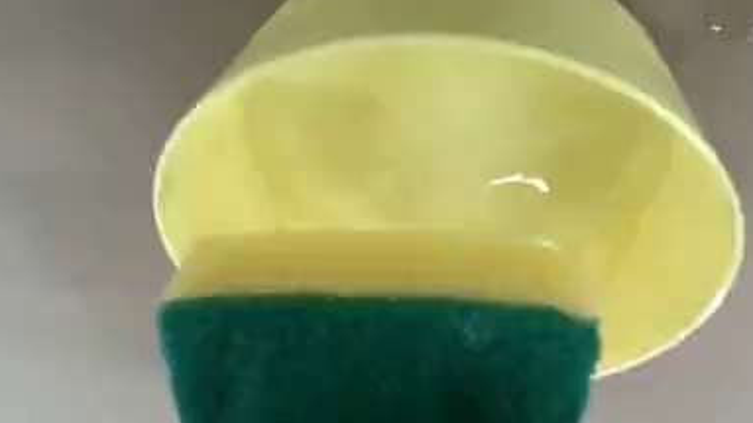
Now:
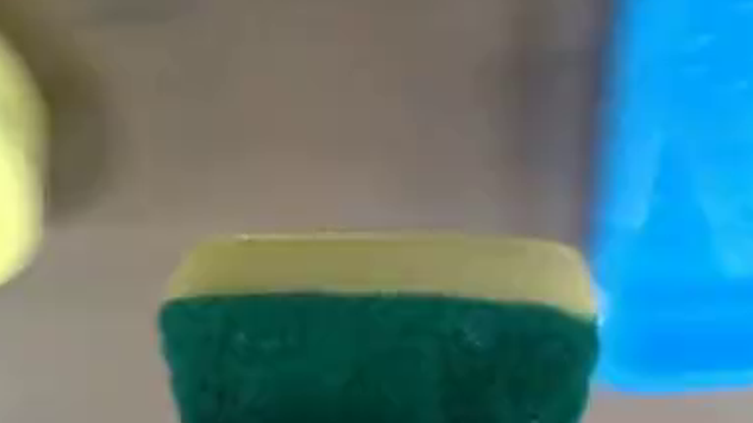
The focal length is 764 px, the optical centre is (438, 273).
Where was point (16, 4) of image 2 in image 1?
[720, 47]
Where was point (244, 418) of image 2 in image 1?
on the gripper
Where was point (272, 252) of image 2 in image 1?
moved
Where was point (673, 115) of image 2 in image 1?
out of view
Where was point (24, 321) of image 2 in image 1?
hidden
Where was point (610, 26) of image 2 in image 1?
out of view
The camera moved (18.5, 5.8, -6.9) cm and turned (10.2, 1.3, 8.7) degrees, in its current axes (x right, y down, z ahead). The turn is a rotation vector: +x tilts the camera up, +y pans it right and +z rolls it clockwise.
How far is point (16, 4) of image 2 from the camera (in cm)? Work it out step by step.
Same point in image 1: (720, 47)
Lens distortion: small
Corrected for the turn = (720, 47) rotated by (-10.2, -1.3, -8.7) degrees = (664, 153)
Parallax in x = 664 - 16 = 648 px
Pixels from centre = 664 - 438 = 226 px
Depth = (focal length · move right - pixels from centre · move ahead) / parallax = (764 · 18.5 - 226 · (-6.9)) / 648 = (14134 - (-1559.4)) / 648 = 15693.4 / 648 = 24.2 cm
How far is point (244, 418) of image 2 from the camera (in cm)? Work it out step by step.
Same point in image 1: it moves with the camera, so can't triangulate
Depth ≈ 10.9 cm
